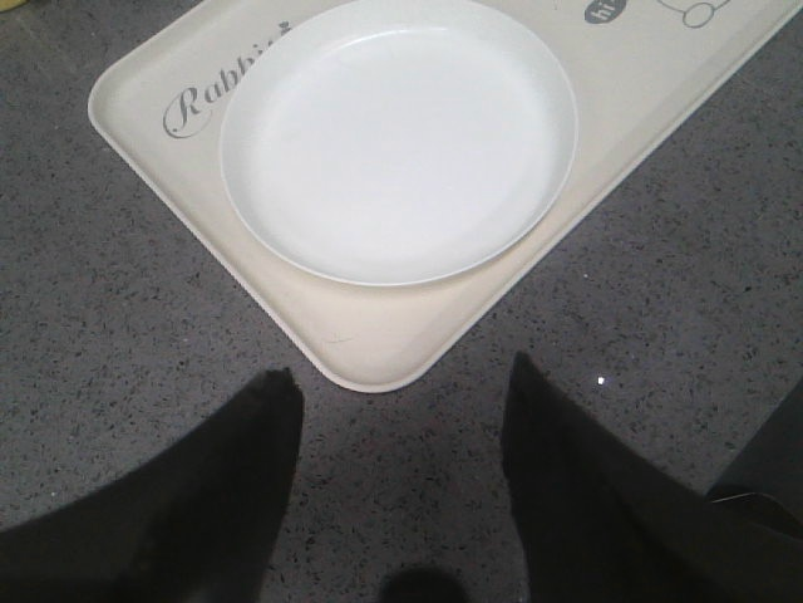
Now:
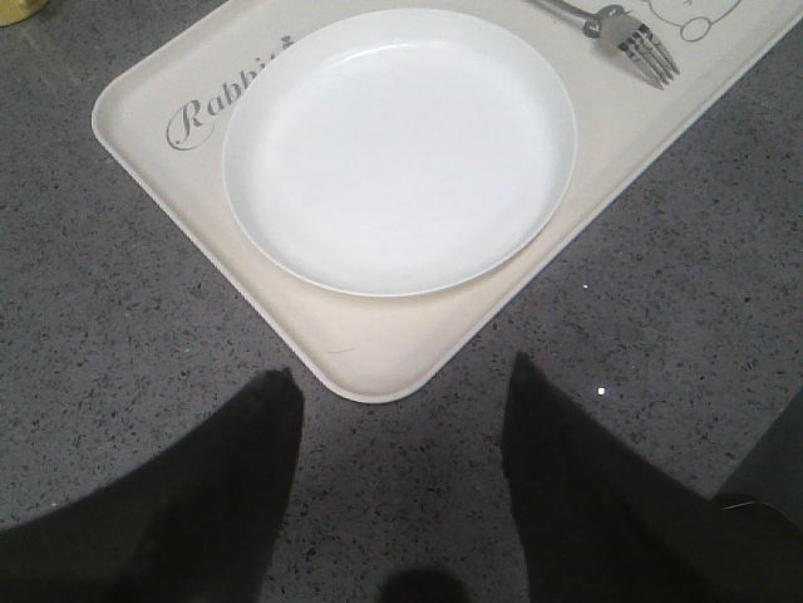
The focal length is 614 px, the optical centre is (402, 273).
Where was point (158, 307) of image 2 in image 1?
[156, 296]
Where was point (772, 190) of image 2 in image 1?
[774, 178]
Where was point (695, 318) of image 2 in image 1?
[696, 307]
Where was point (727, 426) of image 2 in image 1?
[726, 416]
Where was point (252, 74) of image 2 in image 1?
[250, 61]
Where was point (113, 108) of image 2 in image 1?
[109, 95]
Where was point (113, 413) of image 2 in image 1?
[112, 403]
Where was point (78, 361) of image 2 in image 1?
[76, 350]
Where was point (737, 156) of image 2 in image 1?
[739, 144]
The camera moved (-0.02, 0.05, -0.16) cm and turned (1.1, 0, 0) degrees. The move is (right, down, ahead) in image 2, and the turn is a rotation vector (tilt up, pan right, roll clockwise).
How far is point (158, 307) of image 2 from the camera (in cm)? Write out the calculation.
In image 1: (156, 296)
Lens distortion: small
Without the rotation = (156, 296) rotated by (-1.1, 0, 0) degrees = (156, 308)
Parallax in x = 156 − 158 = -2 px, too small to triangulate
Estimated depth ≈ 31.5 cm
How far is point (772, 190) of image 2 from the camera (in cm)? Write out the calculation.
In image 1: (774, 178)
Lens distortion: small
Without the rotation = (774, 178) rotated by (-1.1, 0, 0) degrees = (773, 190)
Parallax in x = 773 − 772 = 1 px, too small to triangulate
Estimated depth ≈ 30.7 cm
